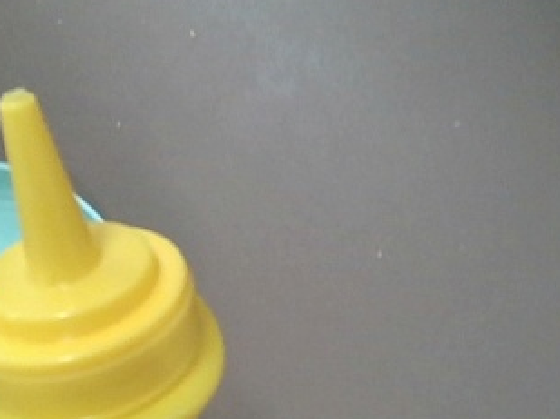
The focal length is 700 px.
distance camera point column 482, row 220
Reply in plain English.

Approximately 33.9 cm.

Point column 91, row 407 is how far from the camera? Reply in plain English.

The depth is 10.4 cm.

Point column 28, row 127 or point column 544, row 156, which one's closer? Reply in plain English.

Point column 28, row 127 is the nearer one.

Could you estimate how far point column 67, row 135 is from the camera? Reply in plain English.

Point column 67, row 135 sits about 36.8 cm away.

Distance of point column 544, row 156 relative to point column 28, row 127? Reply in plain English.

~28.5 cm

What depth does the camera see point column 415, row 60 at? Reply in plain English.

Roughly 35.4 cm from the viewpoint.

